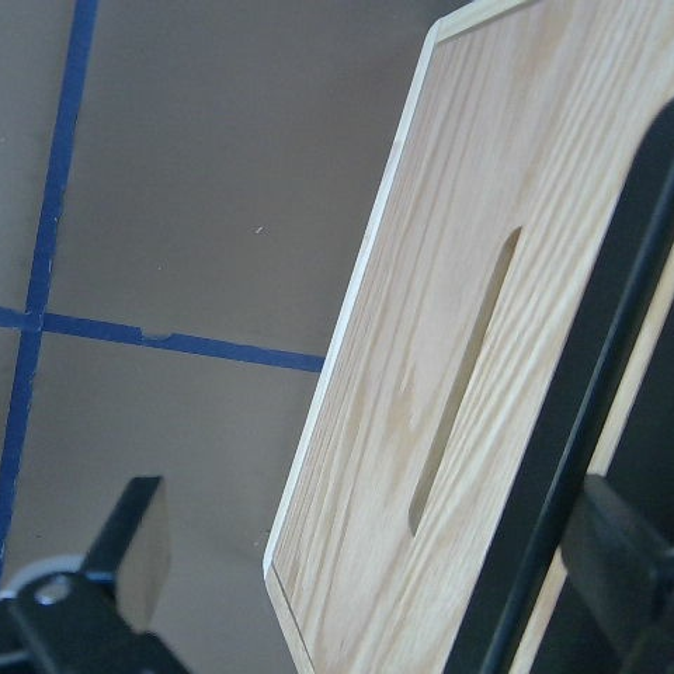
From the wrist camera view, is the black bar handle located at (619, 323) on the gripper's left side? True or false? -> False
